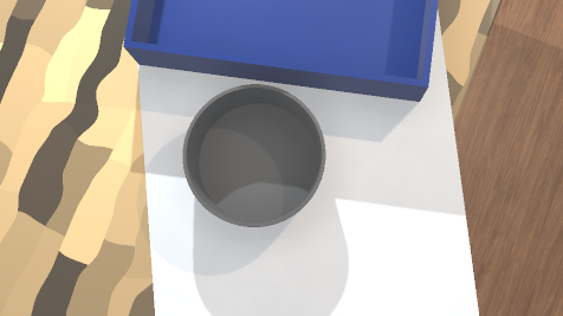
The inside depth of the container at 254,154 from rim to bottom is 2.4 inches.
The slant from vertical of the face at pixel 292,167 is 90°.
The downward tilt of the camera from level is 83°.
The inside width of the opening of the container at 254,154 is 5.0 inches.
